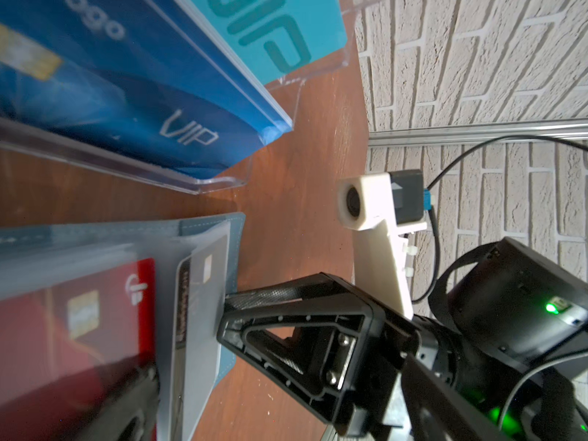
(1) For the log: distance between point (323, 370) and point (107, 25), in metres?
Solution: About 0.159 metres
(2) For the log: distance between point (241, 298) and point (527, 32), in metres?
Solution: About 0.614 metres
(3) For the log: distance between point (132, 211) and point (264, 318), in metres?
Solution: About 0.082 metres
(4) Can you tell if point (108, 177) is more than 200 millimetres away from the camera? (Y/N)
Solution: N
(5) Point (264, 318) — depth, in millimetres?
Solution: About 135 millimetres
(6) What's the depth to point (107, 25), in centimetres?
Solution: About 5.0 centimetres
